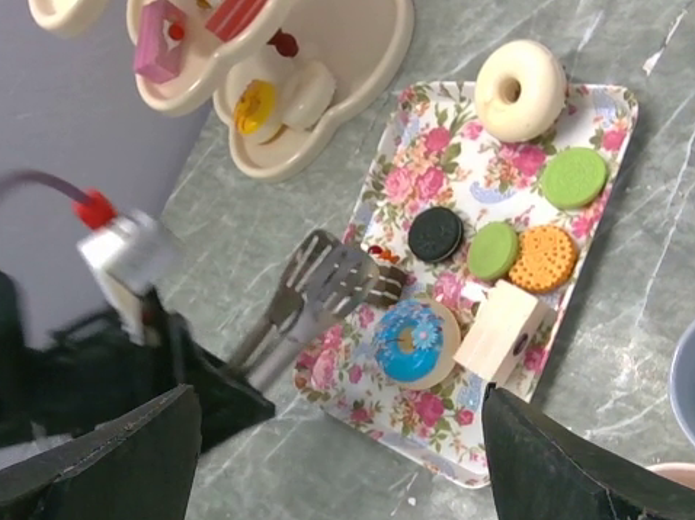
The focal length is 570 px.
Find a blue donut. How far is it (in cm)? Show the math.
Position in the image: (413, 323)
Endpoints: (409, 299), (409, 381)
Apparent size = 381 − 299 = 82 px
Physical size ≈ 6.1 cm
Depth = focal length × physical size ÷ apparent size = 570 × 6.1 ÷ 82 = 42.4 cm
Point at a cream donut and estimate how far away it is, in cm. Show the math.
Position in the image: (519, 95)
Endpoints: (480, 120), (557, 63)
Apparent size = √((557 − 480)² + (120 − 63)²) = 96 px
Physical size ≈ 6.5 cm
Depth = focal length × physical size ÷ apparent size = 570 × 6.5 ÷ 96 = 38.6 cm
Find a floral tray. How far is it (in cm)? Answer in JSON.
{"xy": [439, 157], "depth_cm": 48.5}
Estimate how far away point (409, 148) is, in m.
0.508
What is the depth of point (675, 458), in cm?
33.4
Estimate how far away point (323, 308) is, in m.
0.427
